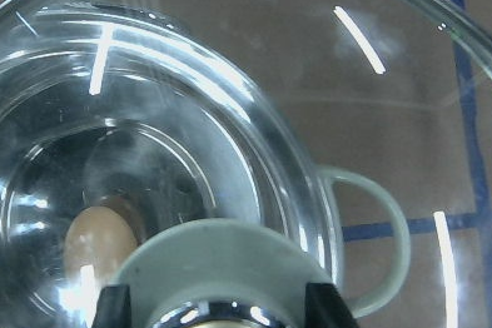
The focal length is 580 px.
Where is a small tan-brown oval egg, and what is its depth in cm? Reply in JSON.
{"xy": [99, 240], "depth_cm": 25.0}
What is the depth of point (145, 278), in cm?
15.1
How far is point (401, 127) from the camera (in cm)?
38.4
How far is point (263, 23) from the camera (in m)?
0.376
